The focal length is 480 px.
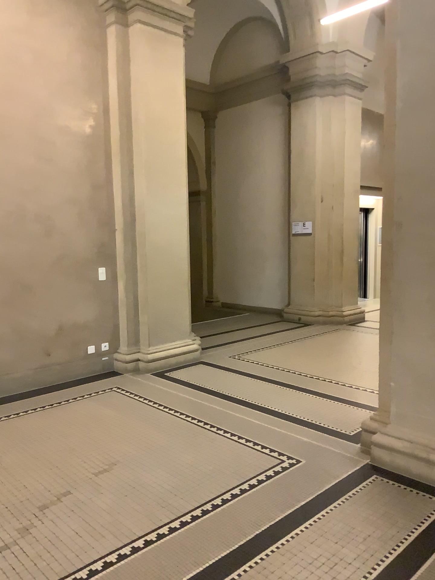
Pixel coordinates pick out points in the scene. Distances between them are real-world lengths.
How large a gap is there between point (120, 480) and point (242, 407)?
1540 millimetres

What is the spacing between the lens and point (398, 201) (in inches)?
123

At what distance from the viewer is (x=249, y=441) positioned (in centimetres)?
364

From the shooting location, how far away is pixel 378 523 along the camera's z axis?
2.59 meters

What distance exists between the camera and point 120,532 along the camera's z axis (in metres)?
2.55

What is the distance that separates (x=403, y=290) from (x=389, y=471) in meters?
1.20

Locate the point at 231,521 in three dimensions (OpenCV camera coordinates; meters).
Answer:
(0.08, 1.31, 2.65)

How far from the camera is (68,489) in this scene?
2.98 m

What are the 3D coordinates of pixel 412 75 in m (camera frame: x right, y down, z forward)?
(1.22, -1.31, 3.01)

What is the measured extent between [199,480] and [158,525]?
1.69ft

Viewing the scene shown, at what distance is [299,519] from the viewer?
265cm

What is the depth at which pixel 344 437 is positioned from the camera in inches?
145

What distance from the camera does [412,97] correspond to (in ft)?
9.86

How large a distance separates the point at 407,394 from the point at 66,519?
7.28 ft

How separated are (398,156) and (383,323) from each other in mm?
1110

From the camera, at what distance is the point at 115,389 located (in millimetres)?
4883

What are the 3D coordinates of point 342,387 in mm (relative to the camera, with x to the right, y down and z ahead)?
(1262, 1043, 4832)
